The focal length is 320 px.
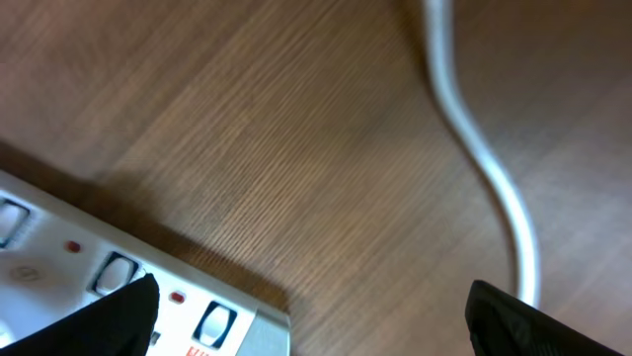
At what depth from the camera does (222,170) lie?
17.6cm

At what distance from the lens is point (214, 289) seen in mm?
169

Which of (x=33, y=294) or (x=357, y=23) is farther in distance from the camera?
(x=357, y=23)

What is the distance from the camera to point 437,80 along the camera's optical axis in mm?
178

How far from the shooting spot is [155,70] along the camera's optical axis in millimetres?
167

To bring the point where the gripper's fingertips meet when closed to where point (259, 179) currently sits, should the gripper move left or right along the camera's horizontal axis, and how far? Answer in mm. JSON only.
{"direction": "left", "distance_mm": 29}

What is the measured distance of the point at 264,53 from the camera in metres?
0.170

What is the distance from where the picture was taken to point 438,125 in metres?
0.182

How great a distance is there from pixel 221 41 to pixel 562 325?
0.577 ft

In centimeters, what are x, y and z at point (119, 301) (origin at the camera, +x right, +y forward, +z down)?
(-4.7, 7.7, 3.0)

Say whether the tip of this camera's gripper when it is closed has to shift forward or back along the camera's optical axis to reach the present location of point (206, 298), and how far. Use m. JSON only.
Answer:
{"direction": "forward", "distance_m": 0.069}

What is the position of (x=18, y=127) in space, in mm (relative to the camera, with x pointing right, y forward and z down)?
(-153, 165, -26)

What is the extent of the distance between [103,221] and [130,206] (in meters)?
0.017

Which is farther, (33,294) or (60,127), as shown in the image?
(60,127)

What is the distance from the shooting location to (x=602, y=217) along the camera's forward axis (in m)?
0.196

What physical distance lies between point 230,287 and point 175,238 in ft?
0.135

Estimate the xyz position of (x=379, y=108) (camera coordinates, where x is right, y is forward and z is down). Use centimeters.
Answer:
(3.7, 17.8, -3.8)

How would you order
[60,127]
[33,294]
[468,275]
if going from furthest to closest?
[468,275], [60,127], [33,294]

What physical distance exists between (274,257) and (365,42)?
0.427 feet

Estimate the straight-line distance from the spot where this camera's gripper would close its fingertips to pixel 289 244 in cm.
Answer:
9.0

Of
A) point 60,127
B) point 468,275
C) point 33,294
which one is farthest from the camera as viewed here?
point 468,275

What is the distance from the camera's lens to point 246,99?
173 millimetres

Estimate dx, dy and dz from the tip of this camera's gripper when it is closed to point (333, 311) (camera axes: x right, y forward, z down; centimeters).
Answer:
(1.2, 9.6, 4.6)

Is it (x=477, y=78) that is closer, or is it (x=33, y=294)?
(x=33, y=294)

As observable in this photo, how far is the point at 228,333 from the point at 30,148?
142 mm

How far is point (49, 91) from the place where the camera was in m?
0.165

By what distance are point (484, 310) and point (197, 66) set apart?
16.5 cm
